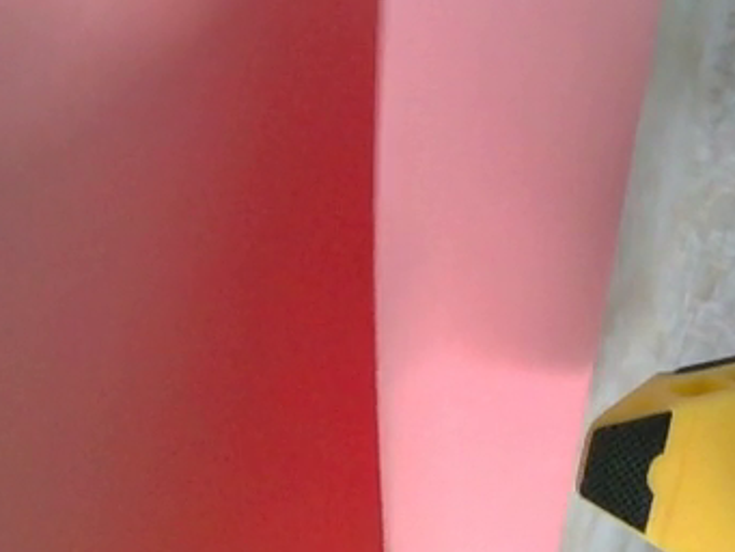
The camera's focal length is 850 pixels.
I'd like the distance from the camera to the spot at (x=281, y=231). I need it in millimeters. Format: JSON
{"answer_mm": 105}
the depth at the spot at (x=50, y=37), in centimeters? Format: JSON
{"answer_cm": 7.4}
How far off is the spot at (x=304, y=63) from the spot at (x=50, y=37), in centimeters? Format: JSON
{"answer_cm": 3.6}
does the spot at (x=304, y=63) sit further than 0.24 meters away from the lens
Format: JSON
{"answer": false}
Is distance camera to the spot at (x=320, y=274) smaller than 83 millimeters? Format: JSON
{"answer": false}
